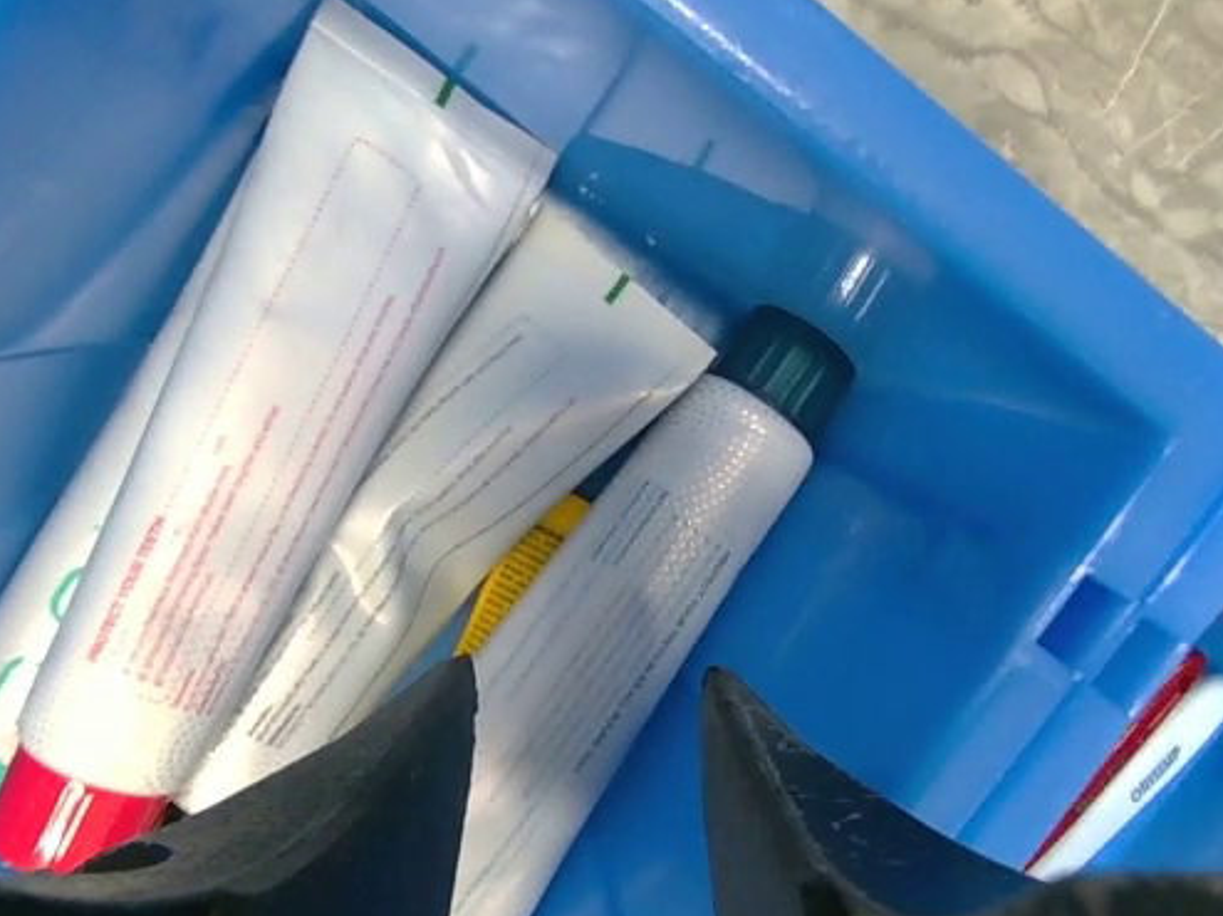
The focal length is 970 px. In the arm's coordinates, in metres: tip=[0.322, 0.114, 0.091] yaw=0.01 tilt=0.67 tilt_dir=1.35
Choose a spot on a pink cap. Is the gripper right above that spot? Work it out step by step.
Pink cap: pixel (48, 823)
Going straight down, the gripper lands at: (560, 613)
Offset right in the image ~ -0.091 m
Offset up in the image ~ -0.031 m
Image right, in the arm's axes = (cos(yaw), sin(yaw)) = (cos(0.01), sin(0.01)) = (1.000, 0.010)
Image up, in the arm's axes = (-sin(yaw), cos(yaw)) = (-0.010, 1.000)
Move = offset right * image right + offset up * image up = -0.091 * (1.000, 0.010) + (-0.031) * (-0.010, 1.000) = (-0.091, -0.032) m
Target = tip + move = (0.322, 0.114) + (-0.091, -0.032) = (0.231, 0.082) m
Distance to move = sqrt((-0.091)**2 + (-0.032)**2) = 0.096 m
Lined up (within 0.02 m)? 0.096 >= 0.02, so no
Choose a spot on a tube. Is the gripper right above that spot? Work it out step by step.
Tube: pixel (583, 662)
Going straight down, the gripper lands at: (560, 613)
Offset right in the image ~ 0.004 m
Offset up in the image ~ -0.010 m
Image right, in the arm's axes = (cos(yaw), sin(yaw)) = (cos(0.01), sin(0.01)) = (1.000, 0.010)
Image up, in the arm's axes = (-sin(yaw), cos(yaw)) = (-0.010, 1.000)
Move = offset right * image right + offset up * image up = 0.004 * (1.000, 0.010) + (-0.010) * (-0.010, 1.000) = (0.004, -0.010) m
Target = tip + move = (0.322, 0.114) + (0.004, -0.010) = (0.326, 0.104) m
Distance to move = sqrt(0.004**2 + (-0.010)**2) = 0.011 m
Lined up (within 0.02 m)? 0.011 < 0.02, so yes
